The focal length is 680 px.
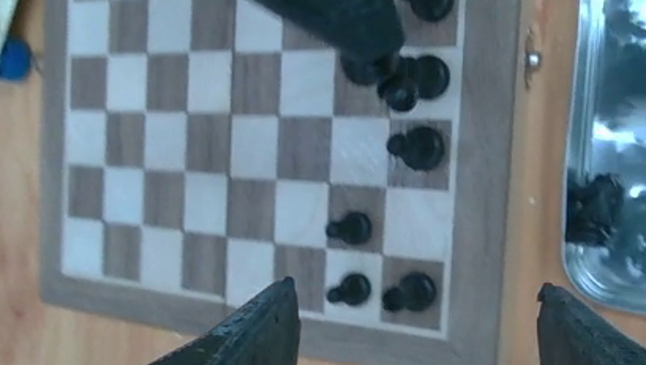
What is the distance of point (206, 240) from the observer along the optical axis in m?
0.36

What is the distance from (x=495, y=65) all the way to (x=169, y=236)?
0.639 feet

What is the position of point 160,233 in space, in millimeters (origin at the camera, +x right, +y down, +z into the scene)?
(-85, 27, 379)

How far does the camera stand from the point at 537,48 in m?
0.29

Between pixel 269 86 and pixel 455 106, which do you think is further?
pixel 269 86

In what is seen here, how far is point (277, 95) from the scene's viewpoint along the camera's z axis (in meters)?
0.34

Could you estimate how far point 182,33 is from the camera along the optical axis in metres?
0.37

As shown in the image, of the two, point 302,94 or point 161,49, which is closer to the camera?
point 302,94

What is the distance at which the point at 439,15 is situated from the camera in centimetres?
28.9

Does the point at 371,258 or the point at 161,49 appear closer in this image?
the point at 371,258

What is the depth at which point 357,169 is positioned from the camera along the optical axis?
31.5 centimetres

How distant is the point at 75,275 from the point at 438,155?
0.24 m

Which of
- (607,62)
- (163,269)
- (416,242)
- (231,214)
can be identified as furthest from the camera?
(163,269)

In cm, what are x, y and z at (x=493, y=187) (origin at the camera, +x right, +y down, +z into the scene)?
(7.2, 0.2, 28.0)

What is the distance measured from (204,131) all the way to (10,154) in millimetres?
191

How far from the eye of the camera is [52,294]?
16.75 inches

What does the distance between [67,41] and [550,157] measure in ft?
0.93

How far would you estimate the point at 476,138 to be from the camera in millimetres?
284

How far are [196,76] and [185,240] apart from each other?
0.279ft

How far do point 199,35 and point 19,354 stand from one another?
26.3cm

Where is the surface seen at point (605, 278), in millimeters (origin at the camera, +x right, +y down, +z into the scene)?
(118, 40, 271)

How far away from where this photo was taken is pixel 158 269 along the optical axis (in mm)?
380

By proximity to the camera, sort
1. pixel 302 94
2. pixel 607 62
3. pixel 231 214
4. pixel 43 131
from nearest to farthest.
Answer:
pixel 607 62, pixel 302 94, pixel 231 214, pixel 43 131
